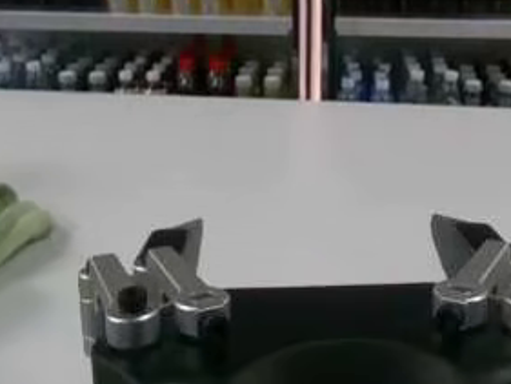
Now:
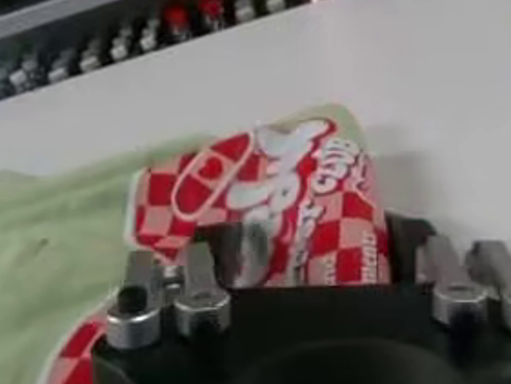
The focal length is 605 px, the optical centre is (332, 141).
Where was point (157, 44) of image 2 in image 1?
[160, 81]
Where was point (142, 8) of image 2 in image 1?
[161, 45]
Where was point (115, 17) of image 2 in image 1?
[136, 45]
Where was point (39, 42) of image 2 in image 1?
[64, 43]
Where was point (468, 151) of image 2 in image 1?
[219, 241]
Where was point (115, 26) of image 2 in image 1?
[134, 52]
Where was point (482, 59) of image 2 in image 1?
[289, 183]
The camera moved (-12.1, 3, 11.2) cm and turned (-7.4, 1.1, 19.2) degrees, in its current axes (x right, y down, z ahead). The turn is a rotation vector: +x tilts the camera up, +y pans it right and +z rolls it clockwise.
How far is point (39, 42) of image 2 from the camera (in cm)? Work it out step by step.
Same point in image 1: (64, 43)
Lens distortion: small
With the camera's turn undone = (64, 43) rotated by (7.4, -1.1, -19.2) degrees = (14, 61)
Shift in x = 14 - 39 = -25 px
Pixels from centre = 14 - 332 = -318 px
Depth = (focal length × move right - pixels from centre × move ahead) / shift = (605 × (-12.1) - (-318) × 11.2) / (-25) = (-7320.5 - (-3561.6)) / (-25) = -3758.9 / (-25) = 150.4 cm
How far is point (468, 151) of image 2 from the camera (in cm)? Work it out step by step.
Same point in image 1: (219, 241)
Lens distortion: small
With the camera's turn undone = (219, 241) rotated by (7.4, -1.1, -19.2) degrees = (235, 197)
Shift in x = 235 - 468 = -233 px
Pixels from centre = 235 - 332 = -97 px
Depth = (focal length × move right - pixels from centre × move ahead) / shift = (605 × (-12.1) - (-97) × 11.2) / (-233) = (-7320.5 - (-1086.4)) / (-233) = -6234.1 / (-233) = 26.8 cm
